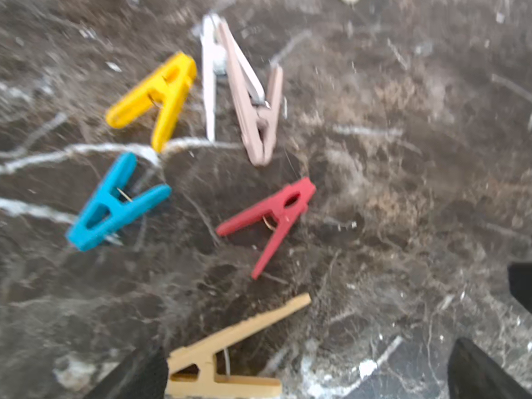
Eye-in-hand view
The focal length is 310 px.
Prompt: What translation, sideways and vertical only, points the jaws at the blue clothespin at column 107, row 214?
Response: Left by 10.2 cm, up by 0.2 cm

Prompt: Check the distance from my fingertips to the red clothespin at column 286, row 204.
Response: Approx. 8.6 cm

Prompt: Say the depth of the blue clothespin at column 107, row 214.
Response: Approx. 16.0 cm

